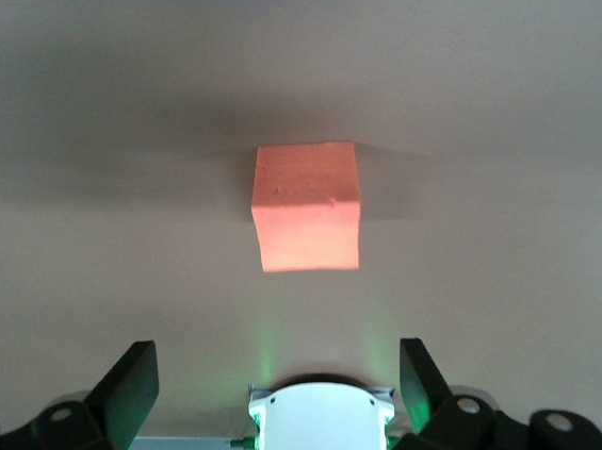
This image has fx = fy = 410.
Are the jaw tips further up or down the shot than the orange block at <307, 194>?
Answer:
down
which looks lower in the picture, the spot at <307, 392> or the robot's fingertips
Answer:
the spot at <307, 392>
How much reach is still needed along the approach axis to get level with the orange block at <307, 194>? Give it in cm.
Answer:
7.9 cm
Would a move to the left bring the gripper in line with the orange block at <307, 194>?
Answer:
nope
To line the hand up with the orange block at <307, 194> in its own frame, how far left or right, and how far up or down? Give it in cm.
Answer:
right: 1.2 cm, up: 5.2 cm
